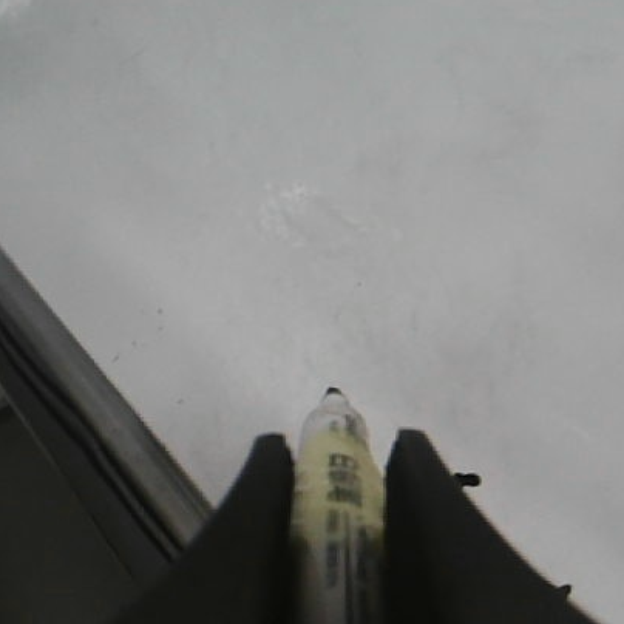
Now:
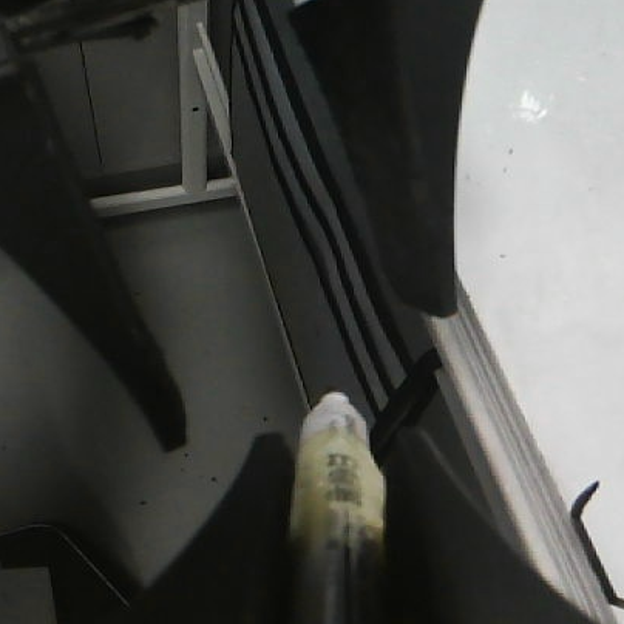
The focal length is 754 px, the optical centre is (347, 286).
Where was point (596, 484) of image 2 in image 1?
hidden
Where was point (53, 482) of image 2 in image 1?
out of view
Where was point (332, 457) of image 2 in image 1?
moved
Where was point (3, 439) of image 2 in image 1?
out of view
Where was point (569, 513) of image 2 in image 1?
hidden
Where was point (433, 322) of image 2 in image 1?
[140, 482]
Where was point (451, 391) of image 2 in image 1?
[174, 539]
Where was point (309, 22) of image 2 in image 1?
moved
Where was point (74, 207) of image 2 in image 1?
moved
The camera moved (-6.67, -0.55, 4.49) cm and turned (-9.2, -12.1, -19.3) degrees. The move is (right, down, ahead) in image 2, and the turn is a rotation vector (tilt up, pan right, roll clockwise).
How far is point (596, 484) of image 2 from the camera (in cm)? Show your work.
Match in image 1: hidden, so can't triangulate
Depth ≈ 25.8 cm
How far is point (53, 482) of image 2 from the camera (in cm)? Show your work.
Match in image 1: out of view, so can't triangulate
Depth ≈ 112.7 cm
